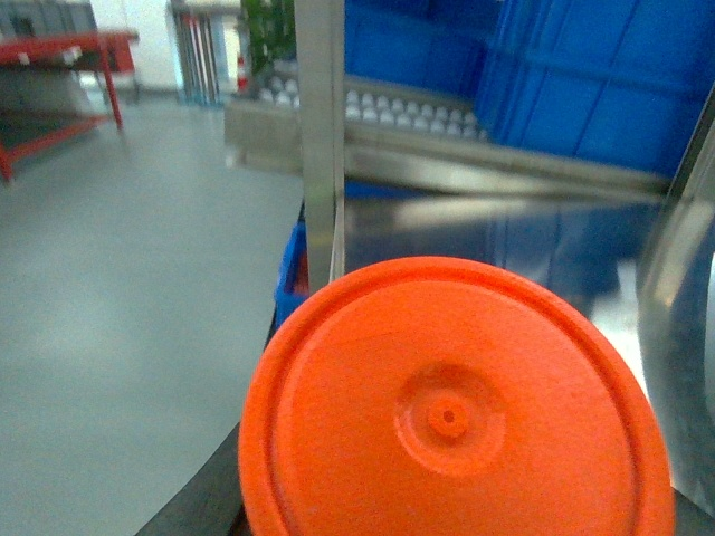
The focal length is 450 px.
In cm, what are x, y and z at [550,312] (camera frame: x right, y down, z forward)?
(2.9, 0.5, 6.9)

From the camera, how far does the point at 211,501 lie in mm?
67

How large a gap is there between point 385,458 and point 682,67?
90.4 cm

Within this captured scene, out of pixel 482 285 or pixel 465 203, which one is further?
pixel 465 203

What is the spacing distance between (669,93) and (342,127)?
21.54 inches

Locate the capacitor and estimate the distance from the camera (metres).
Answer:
(451, 413), 0.068 metres

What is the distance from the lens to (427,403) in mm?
69

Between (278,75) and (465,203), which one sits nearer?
(465,203)

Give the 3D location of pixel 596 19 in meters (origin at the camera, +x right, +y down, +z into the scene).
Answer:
(0.360, -0.403, 0.693)

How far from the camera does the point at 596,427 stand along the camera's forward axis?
0.065 meters

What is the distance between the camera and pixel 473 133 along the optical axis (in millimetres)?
949

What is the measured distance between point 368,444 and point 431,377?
0.045ft

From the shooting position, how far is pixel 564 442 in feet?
0.213

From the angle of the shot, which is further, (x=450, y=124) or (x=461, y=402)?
(x=450, y=124)

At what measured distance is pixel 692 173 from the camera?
2.384 ft

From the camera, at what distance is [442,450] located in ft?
0.220

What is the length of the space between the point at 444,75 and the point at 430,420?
1.255 meters

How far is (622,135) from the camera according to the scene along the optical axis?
78.3cm
